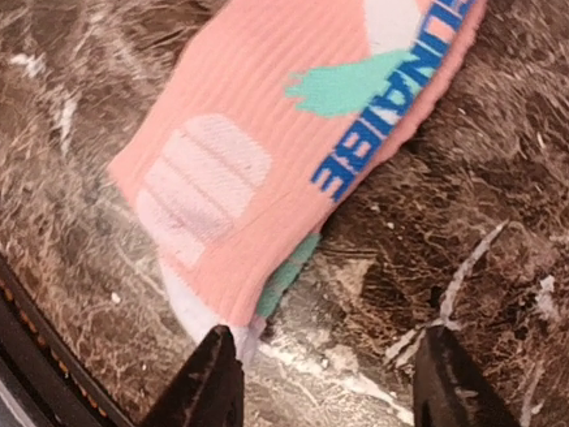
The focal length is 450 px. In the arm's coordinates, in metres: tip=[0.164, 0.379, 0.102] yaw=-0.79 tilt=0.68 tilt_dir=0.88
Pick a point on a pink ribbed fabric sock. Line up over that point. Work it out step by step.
Pink ribbed fabric sock: pixel (304, 86)
Where the gripper would land: (349, 287)
Offset right in the picture ≈ -0.014 m
Offset up in the picture ≈ 0.072 m
Picture right, in the arm's axes = (cos(yaw), sin(yaw)) = (cos(-0.79), sin(-0.79)) = (0.704, -0.710)
Picture up, in the arm's axes = (-sin(yaw), cos(yaw)) = (0.710, 0.704)
Move = offset right × picture right + offset up × picture up = -0.014 × (0.704, -0.710) + 0.072 × (0.710, 0.704) = (0.041, 0.061) m
New position = tip + move = (0.164, 0.379) + (0.041, 0.061) = (0.205, 0.440) m
Distance to move = √(0.041² + 0.061²) = 0.073 m
Already lined up (within 0.02 m)? 0.073 ≥ 0.02, so no
